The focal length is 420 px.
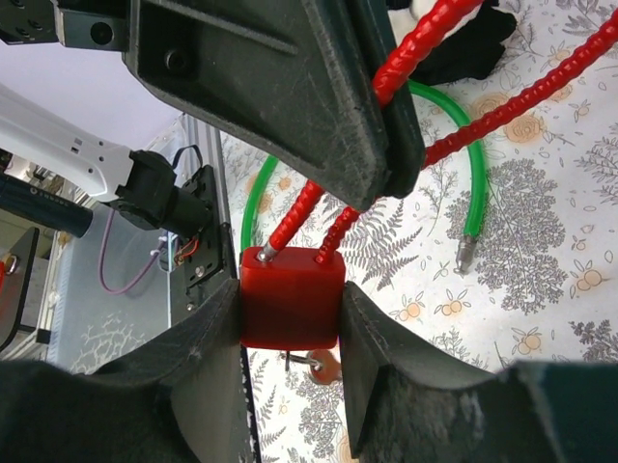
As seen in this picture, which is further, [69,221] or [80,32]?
[69,221]

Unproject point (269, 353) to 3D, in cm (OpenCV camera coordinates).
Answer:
(-4.2, 13.1, 44.4)

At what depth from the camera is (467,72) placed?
411mm

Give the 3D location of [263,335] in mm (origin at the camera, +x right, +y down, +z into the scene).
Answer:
(-15, 34, 136)

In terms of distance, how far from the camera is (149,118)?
80.5 cm

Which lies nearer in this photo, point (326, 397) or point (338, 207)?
point (326, 397)

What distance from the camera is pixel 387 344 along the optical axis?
8.6cm

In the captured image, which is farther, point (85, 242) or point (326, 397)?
point (85, 242)

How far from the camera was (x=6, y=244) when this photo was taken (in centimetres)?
211.8

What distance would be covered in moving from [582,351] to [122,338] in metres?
0.597

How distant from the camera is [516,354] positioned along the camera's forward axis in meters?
0.303

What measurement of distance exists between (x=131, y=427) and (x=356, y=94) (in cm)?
6.7

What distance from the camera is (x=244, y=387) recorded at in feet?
1.465

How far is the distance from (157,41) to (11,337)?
3.998ft

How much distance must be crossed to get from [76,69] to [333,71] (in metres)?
0.777

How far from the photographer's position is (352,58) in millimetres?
82

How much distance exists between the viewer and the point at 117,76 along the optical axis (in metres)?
0.725

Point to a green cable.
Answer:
(481, 174)
